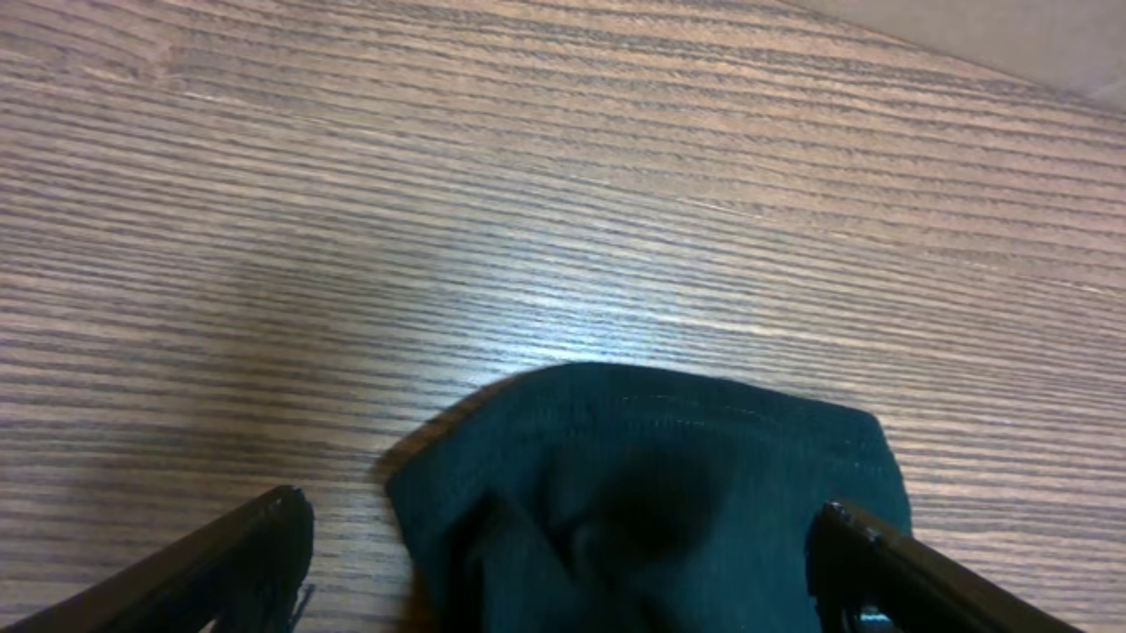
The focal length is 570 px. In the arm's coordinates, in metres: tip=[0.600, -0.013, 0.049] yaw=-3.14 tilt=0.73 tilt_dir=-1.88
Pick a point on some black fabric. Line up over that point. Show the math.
Black fabric: at (611, 502)
Going straight down, the gripper lands at: (510, 497)
Offset right in the image ≈ 0.026 m
Offset up in the image ≈ -0.001 m
Image right, in the arm's axes = (cos(yaw), sin(yaw)) = (cos(-3.14), sin(-3.14)) = (-1.000, -0.002)
Image up, in the arm's axes = (-sin(yaw), cos(yaw)) = (0.002, -1.000)
Move = offset right × image right + offset up × image up = 0.026 × (-1.000, -0.002) + (-0.001) × (0.002, -1.000) = (-0.026, 0.001) m
Target = tip + move = (0.600, -0.013) + (-0.026, 0.001) = (0.574, -0.012) m
Distance to move = √((-0.026)² + 0.001²) = 0.026 m
Lined up before the move (within 0.02 m)? 0.026 ≥ 0.02, so no
